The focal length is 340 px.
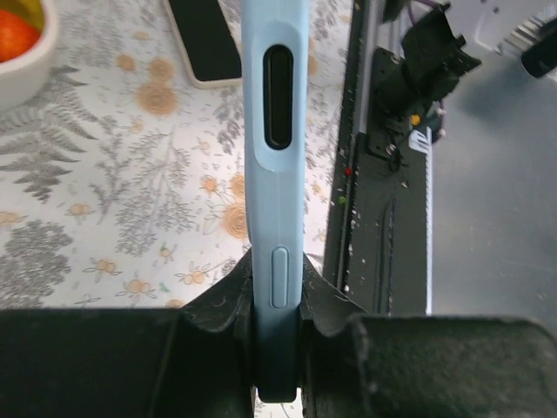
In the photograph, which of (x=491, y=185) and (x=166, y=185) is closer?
(x=166, y=185)

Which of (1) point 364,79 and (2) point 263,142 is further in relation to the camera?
(1) point 364,79

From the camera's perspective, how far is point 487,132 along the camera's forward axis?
59.2cm

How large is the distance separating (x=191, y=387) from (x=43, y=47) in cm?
34.3

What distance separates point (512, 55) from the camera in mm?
698

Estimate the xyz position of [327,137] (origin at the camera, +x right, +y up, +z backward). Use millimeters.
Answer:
(66, 103, -465)

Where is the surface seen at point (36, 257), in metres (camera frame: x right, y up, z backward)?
(-0.221, -0.041, -0.305)

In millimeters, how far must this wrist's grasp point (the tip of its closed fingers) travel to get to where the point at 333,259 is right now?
279

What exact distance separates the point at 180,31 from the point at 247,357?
17.27 inches

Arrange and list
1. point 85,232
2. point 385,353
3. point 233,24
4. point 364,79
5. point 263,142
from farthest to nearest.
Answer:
point 364,79
point 233,24
point 85,232
point 263,142
point 385,353

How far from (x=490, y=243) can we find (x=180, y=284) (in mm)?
455

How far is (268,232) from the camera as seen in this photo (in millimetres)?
76

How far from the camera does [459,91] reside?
598 mm

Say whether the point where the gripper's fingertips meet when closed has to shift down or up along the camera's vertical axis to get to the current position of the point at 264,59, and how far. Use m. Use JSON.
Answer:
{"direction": "up", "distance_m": 0.047}

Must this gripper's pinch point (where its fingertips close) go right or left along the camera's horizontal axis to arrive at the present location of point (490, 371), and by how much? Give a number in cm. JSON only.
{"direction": "right", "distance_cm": 2.1}

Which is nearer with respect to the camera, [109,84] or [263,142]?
[263,142]

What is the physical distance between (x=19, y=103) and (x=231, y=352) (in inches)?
15.31

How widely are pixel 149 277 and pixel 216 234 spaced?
3.17 inches

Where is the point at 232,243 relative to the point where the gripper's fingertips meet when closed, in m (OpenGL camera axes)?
(-0.050, -0.015, -0.225)

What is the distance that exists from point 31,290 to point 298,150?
330 mm

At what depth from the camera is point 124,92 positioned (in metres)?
0.38

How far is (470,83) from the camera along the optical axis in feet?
2.02

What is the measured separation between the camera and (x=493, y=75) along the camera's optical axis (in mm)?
651

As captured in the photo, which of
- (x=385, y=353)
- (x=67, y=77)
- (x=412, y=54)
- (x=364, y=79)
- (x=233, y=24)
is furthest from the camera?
(x=364, y=79)

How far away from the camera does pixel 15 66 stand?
0.27 m

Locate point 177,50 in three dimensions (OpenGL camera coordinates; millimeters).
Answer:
(-128, 202, -420)

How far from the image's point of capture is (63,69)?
0.36 m
